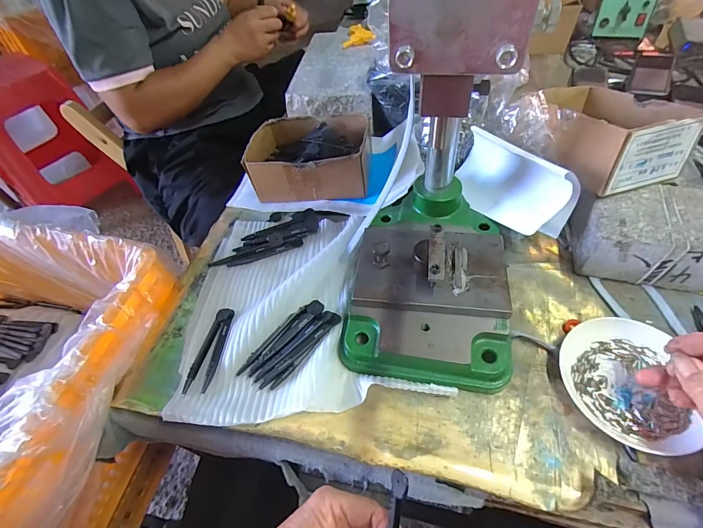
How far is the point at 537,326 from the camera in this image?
0.378 m

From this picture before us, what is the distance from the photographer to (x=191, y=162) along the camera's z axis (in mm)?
737

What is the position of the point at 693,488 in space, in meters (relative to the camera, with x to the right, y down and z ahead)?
(0.256, 0.168, 0.274)

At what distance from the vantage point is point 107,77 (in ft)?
1.952

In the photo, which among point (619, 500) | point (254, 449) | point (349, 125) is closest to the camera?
point (619, 500)

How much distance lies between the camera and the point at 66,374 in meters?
0.343

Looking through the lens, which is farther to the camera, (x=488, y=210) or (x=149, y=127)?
(x=149, y=127)

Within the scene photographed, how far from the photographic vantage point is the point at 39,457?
0.320 m

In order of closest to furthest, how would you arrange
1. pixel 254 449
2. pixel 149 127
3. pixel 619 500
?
1. pixel 619 500
2. pixel 254 449
3. pixel 149 127

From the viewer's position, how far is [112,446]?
359 millimetres

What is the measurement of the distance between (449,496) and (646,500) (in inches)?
5.77

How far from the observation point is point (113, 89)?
1.969ft

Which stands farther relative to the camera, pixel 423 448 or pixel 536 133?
pixel 536 133

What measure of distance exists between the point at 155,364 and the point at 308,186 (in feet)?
0.909

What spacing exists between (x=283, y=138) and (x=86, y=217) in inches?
16.93

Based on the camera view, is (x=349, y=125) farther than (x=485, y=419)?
Yes

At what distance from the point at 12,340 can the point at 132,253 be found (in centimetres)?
28.6

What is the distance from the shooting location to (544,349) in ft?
1.187

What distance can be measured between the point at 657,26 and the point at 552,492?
0.934 m

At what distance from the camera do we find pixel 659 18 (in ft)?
2.481

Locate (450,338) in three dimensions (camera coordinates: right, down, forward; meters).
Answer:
(0.091, 0.068, 0.337)

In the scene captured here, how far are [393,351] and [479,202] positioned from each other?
0.231 meters

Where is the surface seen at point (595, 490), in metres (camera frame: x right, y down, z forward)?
(0.182, 0.168, 0.273)
